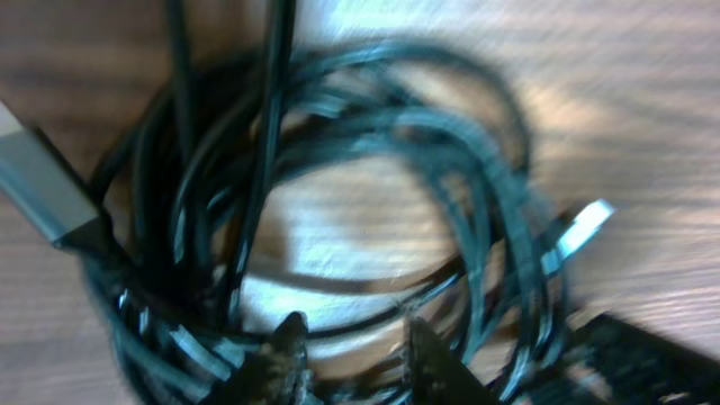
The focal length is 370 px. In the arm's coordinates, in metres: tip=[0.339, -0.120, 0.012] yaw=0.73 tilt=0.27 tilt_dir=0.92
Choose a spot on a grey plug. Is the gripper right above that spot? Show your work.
Grey plug: pixel (45, 192)
Going straight down, the gripper lands at: (340, 283)
Error right in the picture ≈ -0.063 m
Error up in the picture ≈ 0.042 m
Picture right, in the arm's axes = (cos(yaw), sin(yaw)) = (cos(0.73), sin(0.73)) = (0.745, 0.667)
Picture up, in the arm's axes = (-sin(yaw), cos(yaw)) = (-0.667, 0.745)
Move = error right × picture right + error up × picture up = -0.063 × (0.745, 0.667) + 0.042 × (-0.667, 0.745) = (-0.075, -0.011) m
Target = tip + move = (0.339, -0.120) + (-0.075, -0.011) = (0.264, -0.131) m
Distance to move = √((-0.075)² + (-0.011)²) = 0.076 m
Lined up (within 0.02 m)? 0.076 ≥ 0.02, so no
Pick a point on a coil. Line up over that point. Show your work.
Coil: pixel (338, 169)
Going straight down, the gripper lands at: (340, 283)
Error right in the picture ≈ -0.001 m
Error up in the picture ≈ 0.038 m
Picture right, in the arm's axes = (cos(yaw), sin(yaw)) = (cos(0.73), sin(0.73)) = (0.745, 0.667)
Picture up, in the arm's axes = (-sin(yaw), cos(yaw)) = (-0.667, 0.745)
Move = error right × picture right + error up × picture up = -0.001 × (0.745, 0.667) + 0.038 × (-0.667, 0.745) = (-0.026, 0.028) m
Target = tip + move = (0.339, -0.120) + (-0.026, 0.028) = (0.313, -0.092) m
Distance to move = √((-0.026)² + 0.028²) = 0.038 m
Already lined up (within 0.02 m)? 0.038 ≥ 0.02, so no
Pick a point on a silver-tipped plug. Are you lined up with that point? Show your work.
Silver-tipped plug: pixel (585, 225)
Going straight down, the gripper lands at: (340, 283)
Error right in the picture ≈ 0.092 m
Error up in the picture ≈ 0.010 m
Picture right, in the arm's axes = (cos(yaw), sin(yaw)) = (cos(0.73), sin(0.73)) = (0.745, 0.667)
Picture up, in the arm's axes = (-sin(yaw), cos(yaw)) = (-0.667, 0.745)
Move = error right × picture right + error up × picture up = 0.092 × (0.745, 0.667) + 0.010 × (-0.667, 0.745) = (0.062, 0.069) m
Target = tip + move = (0.339, -0.120) + (0.062, 0.069) = (0.401, -0.051) m
Distance to move = √(0.062² + 0.069²) = 0.093 m
Lined up (within 0.02 m)? 0.093 ≥ 0.02, so no
